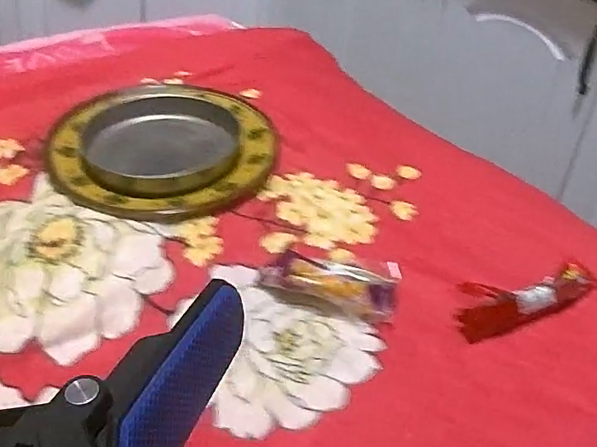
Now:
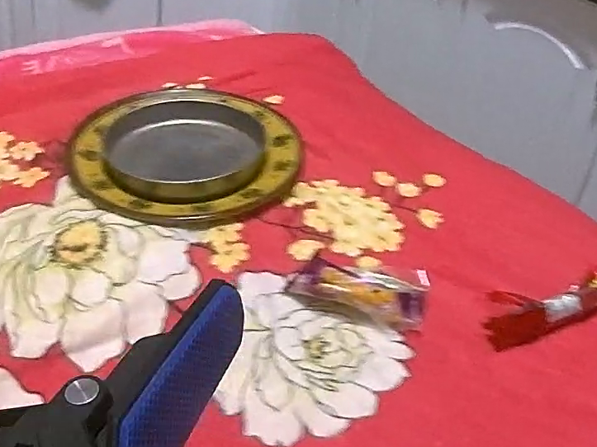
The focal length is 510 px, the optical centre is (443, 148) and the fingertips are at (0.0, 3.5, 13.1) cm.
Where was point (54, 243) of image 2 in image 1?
[31, 239]
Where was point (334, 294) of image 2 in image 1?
[305, 286]
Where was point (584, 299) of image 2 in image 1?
[558, 291]
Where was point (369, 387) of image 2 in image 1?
[339, 379]
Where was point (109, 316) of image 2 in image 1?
[84, 310]
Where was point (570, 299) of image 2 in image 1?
[544, 291]
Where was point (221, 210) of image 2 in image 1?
[196, 204]
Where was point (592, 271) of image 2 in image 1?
[566, 263]
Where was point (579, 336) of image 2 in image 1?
[553, 328]
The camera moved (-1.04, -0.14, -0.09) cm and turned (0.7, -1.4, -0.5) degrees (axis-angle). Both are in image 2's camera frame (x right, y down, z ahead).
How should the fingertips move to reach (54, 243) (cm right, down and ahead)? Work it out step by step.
Same point in image 1: (31, 239)
Lens distortion: too large to triangulate
Depth ≈ 23.8 cm
Right of the camera ≈ -23.6 cm
Down from the camera ≈ 5.8 cm
Offset = (right, down, depth) - fingertips = (-23.6, 5.8, 23.8) - (0.0, 3.5, 13.1) = (-23.6, 2.3, 10.7) cm
Between the fingers? no
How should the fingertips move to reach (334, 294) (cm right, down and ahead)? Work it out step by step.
Same point in image 1: (305, 286)
Lens distortion: too large to triangulate
Depth ≈ 27.1 cm
Right of the camera ≈ -6.0 cm
Down from the camera ≈ 8.2 cm
Offset = (right, down, depth) - fingertips = (-6.0, 8.2, 27.1) - (0.0, 3.5, 13.1) = (-6.0, 4.7, 14.0) cm
Between the fingers? no
